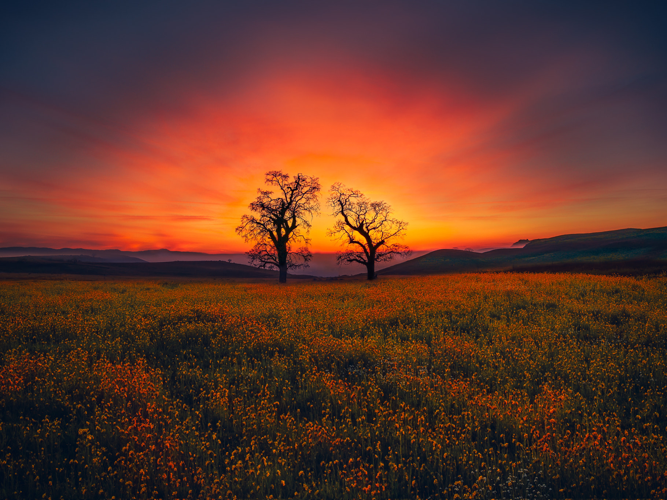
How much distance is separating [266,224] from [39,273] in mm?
71984

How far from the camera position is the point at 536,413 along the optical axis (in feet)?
14.5

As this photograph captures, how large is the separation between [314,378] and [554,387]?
420 cm

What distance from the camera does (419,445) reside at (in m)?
3.96

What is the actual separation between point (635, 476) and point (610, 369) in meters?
3.52

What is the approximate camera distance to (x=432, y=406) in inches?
191

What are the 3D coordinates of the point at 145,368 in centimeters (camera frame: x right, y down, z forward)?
(-401, 253, 634)

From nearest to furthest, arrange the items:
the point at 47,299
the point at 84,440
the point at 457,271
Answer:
1. the point at 84,440
2. the point at 47,299
3. the point at 457,271

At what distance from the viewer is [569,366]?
6188 millimetres

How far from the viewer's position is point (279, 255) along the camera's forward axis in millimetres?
31925

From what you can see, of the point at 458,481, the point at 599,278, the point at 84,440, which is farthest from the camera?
the point at 599,278

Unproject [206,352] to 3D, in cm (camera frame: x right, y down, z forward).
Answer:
(-314, 255, 741)

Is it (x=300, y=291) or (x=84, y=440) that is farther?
(x=300, y=291)

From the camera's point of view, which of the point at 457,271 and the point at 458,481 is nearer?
the point at 458,481

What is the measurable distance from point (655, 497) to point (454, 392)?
2312mm

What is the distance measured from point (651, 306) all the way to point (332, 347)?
39.7 ft

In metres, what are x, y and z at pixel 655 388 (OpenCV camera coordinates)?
(5.45, 2.37, 5.41)

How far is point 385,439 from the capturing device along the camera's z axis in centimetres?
406

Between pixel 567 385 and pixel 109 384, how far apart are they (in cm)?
816

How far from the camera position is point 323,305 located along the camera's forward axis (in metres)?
13.0

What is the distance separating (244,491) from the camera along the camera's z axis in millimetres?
3171

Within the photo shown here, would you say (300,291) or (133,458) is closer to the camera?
(133,458)

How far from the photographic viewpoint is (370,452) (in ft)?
12.8
